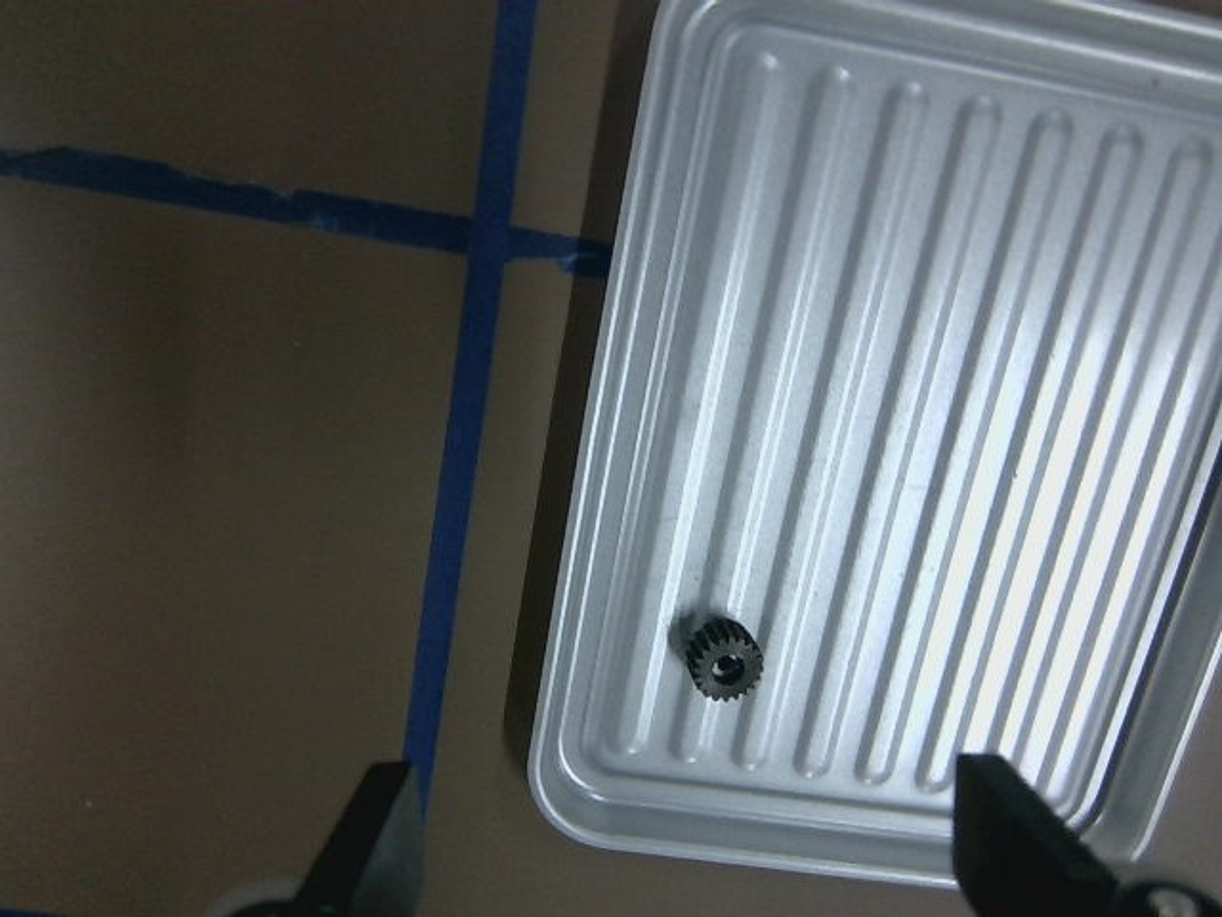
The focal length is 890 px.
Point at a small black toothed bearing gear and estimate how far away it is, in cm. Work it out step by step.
Location: (722, 650)
Edges: (699, 631), (747, 690)
Apparent span = sqrt((747 - 699)^2 + (690 - 631)^2) = 76 px
Real span ≈ 2.2 cm
Distance = focal length * real span / apparent span = 890 * 2.2 / 76 = 25.8 cm
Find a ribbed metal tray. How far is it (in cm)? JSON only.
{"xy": [902, 415], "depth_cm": 24.9}
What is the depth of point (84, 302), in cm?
23.7
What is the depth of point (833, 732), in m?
0.274
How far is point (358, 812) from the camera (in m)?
0.128
